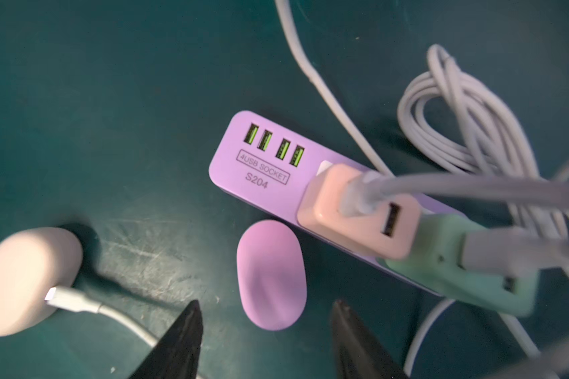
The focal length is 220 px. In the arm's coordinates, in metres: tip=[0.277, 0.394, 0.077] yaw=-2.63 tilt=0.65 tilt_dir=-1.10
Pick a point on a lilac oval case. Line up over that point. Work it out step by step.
Lilac oval case: pixel (270, 270)
Going straight down, the gripper lands at: (261, 292)
Offset right in the picture ≈ 0.005 m
Offset up in the picture ≈ 0.012 m
Picture right, in the arm's axes = (cos(yaw), sin(yaw)) = (cos(-2.63), sin(-2.63)) = (-0.872, -0.490)
Picture up, in the arm's axes = (-sin(yaw), cos(yaw)) = (0.490, -0.872)
Move = offset right × picture right + offset up × picture up = 0.005 × (-0.872, -0.490) + 0.012 × (0.490, -0.872) = (0.002, -0.013) m
New position = tip + move = (0.277, 0.394) + (0.002, -0.013) = (0.279, 0.381) m
Distance to move = √(0.002² + (-0.013)²) = 0.013 m
Already lined up (within 0.02 m)? 0.013 < 0.02, so yes
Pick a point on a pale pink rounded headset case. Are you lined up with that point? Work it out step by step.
Pale pink rounded headset case: pixel (18, 277)
Going straight down, the gripper lands at: (261, 292)
Offset right in the picture ≈ -0.140 m
Offset up in the picture ≈ 0.008 m
Picture right, in the arm's axes = (cos(yaw), sin(yaw)) = (cos(-2.63), sin(-2.63)) = (-0.872, -0.490)
Picture up, in the arm's axes = (-sin(yaw), cos(yaw)) = (0.490, -0.872)
Move = offset right × picture right + offset up × picture up = -0.140 × (-0.872, -0.490) + 0.008 × (0.490, -0.872) = (0.126, 0.062) m
New position = tip + move = (0.277, 0.394) + (0.126, 0.062) = (0.403, 0.456) m
Distance to move = √(0.126² + 0.062²) = 0.140 m
Lined up (within 0.02 m)? 0.140 ≥ 0.02, so no
